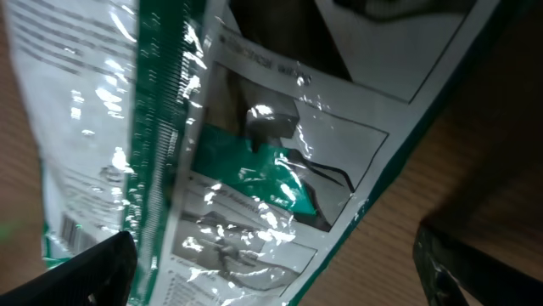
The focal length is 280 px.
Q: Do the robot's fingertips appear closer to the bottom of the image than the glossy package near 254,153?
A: yes
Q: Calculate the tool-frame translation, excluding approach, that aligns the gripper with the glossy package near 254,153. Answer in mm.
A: 5 mm left and 33 mm up
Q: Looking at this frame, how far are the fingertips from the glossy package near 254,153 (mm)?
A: 35 mm
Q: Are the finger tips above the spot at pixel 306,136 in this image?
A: no
